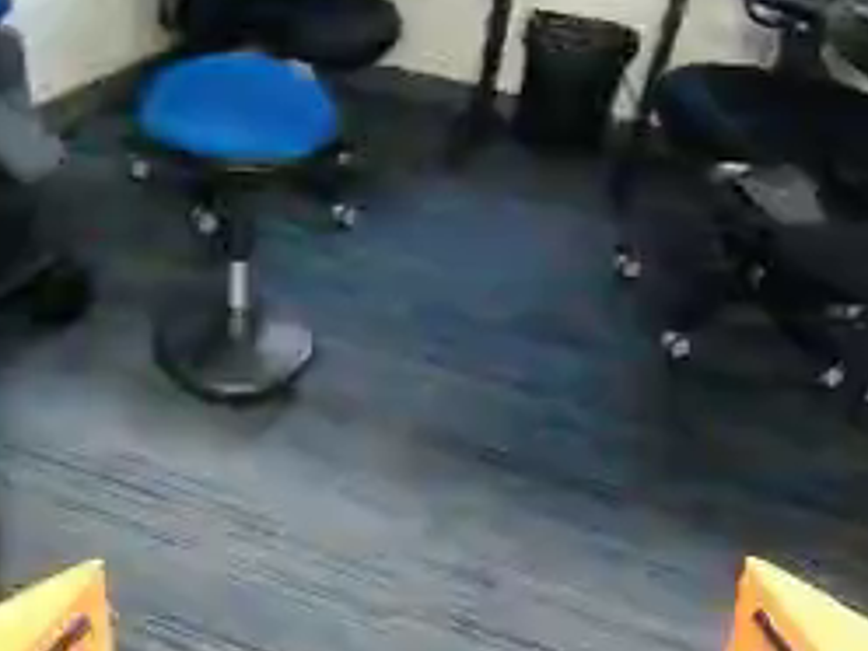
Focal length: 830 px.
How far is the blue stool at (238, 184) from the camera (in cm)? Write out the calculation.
Actual size ≈ 60.9 cm
Opposite edges: (238, 54), (238, 404)
Size in the image = 404 − 54 = 350 px
Distance = focal length × actual size ÷ size in the image = 830 × 60.9 ÷ 350 = 144.4 cm
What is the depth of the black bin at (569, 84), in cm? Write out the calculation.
Actual size ≈ 30.5 cm
Opposite edges: (523, 78), (613, 90)
Size in the image = √((613 − 523)² + (90 − 78)²) = 91 px
Distance = focal length × actual size ÷ size in the image = 830 × 30.5 ÷ 91 = 278.2 cm
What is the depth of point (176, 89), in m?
1.343
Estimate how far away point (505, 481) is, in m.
1.537
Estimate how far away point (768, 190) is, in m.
1.788
